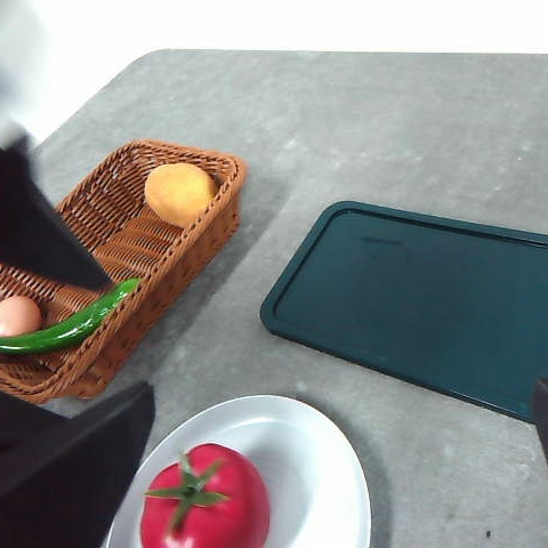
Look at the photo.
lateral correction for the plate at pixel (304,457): left
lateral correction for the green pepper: left
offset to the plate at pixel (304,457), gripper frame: left: 28 mm, then down: 185 mm, then forward: 193 mm
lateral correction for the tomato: left
